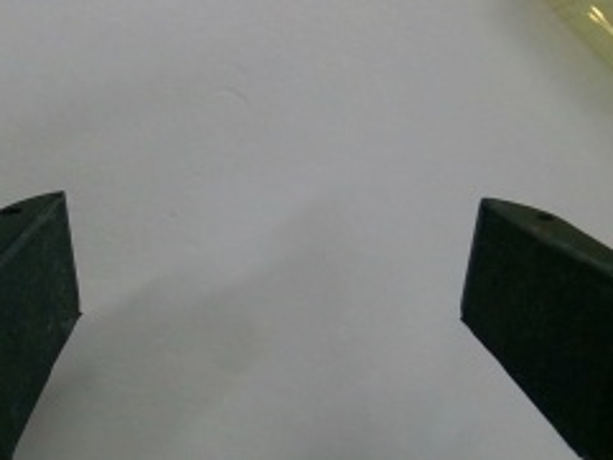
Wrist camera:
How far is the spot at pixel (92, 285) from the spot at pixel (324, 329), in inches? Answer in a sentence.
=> The 3D distance between the spot at pixel (92, 285) and the spot at pixel (324, 329) comes to 2.3 in.
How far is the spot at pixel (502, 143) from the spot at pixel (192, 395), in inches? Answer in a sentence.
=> The 3D distance between the spot at pixel (502, 143) and the spot at pixel (192, 395) comes to 5.6 in.
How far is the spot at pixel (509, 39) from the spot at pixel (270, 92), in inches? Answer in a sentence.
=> The 3D distance between the spot at pixel (509, 39) and the spot at pixel (270, 92) comes to 4.8 in.
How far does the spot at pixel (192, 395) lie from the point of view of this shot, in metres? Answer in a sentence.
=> The z-distance from the camera to the spot at pixel (192, 395) is 0.118 m.
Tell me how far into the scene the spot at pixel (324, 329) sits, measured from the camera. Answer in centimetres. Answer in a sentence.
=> The spot at pixel (324, 329) sits 13.9 cm from the camera.
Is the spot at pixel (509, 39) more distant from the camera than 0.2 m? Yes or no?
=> yes
